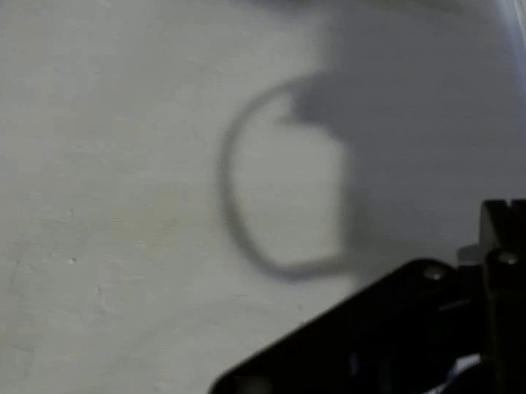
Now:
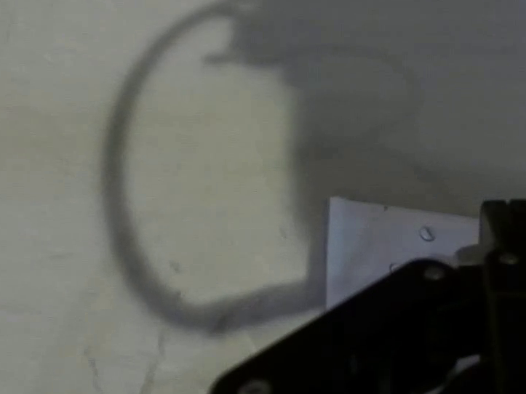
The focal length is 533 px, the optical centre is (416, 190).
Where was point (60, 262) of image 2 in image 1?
[235, 297]
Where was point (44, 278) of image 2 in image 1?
[228, 306]
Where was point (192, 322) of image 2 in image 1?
hidden
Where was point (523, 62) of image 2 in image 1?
[520, 181]
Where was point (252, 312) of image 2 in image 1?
hidden
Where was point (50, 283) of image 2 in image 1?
[231, 308]
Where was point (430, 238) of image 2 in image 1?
hidden
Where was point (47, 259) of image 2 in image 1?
[229, 294]
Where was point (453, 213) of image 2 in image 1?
hidden
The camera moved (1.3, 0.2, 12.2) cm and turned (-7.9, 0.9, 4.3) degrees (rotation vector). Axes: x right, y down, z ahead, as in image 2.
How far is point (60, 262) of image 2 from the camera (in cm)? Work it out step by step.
In image 1: (235, 297)
Lens distortion: small
Without the rotation = (235, 297) rotated by (7.9, -0.9, -4.3) degrees = (235, 236)
Parallax in x = 235 - 60 = 175 px
Pixels from centre = 235 - 416 = -181 px
Depth = (focal length * move right - pixels from centre * move ahead) / parallax = (533 * 1.3 - (-181) * 12.2) / 175 = (692.9 - (-2208.2)) / 175 = 2901.1 / 175 = 16.6 cm
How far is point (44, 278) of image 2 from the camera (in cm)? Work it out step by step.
In image 1: (228, 306)
Lens distortion: small
Without the rotation = (228, 306) rotated by (7.9, -0.9, -4.3) degrees = (229, 245)
Parallax in x = 229 - 44 = 185 px
Pixels from centre = 229 - 416 = -187 px
Depth = (focal length * move right - pixels from centre * move ahead) / parallax = (533 * 1.3 - (-187) * 12.2) / 185 = (692.9 - (-2281.4)) / 185 = 2974.3 / 185 = 16.1 cm
